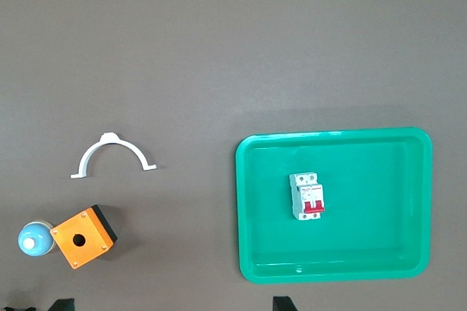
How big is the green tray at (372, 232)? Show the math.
Physical size ≈ 33.3 cm
Edge pixels: (238, 210), (431, 201)
Size in the image = √((431 − 238)² + (210 − 201)²) = 193 px
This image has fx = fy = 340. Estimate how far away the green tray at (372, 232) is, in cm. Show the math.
Depth = focal length × physical size / size in the image = 340 × 33.3 / 193 = 58.7 cm
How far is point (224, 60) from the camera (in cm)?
58.0
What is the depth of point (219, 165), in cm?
60.2
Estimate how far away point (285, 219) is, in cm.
60.8
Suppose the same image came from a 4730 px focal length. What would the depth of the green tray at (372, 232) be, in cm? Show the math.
Depth = focal length × physical size / size in the image = 4730 × 33.3 / 193 = 816.1 cm
